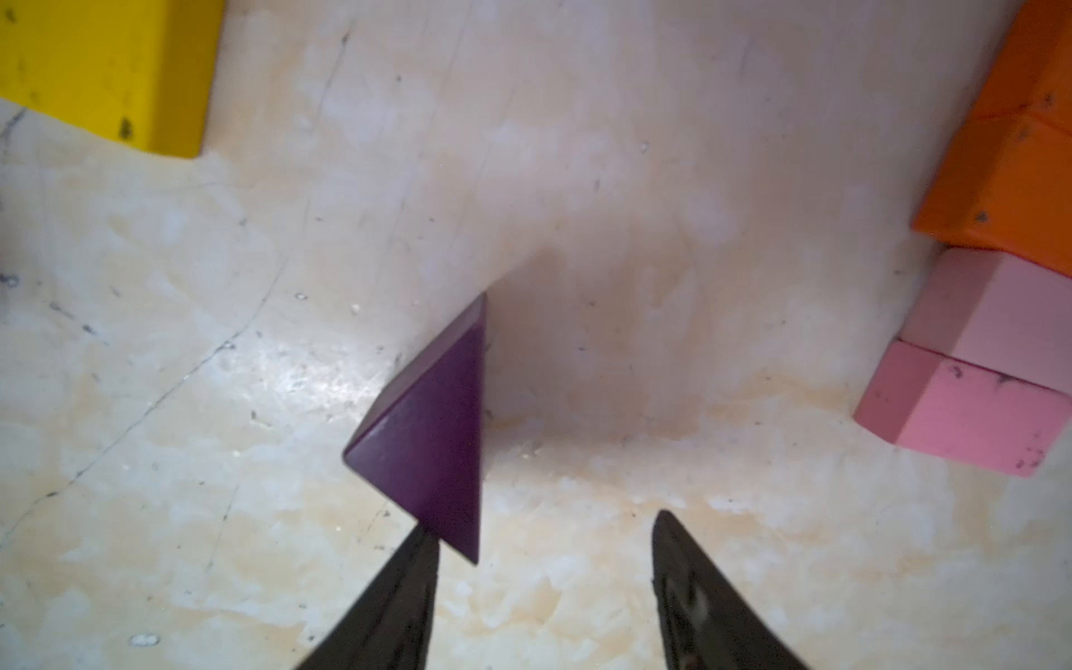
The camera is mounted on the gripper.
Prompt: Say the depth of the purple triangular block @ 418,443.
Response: approximately 8.3 centimeters

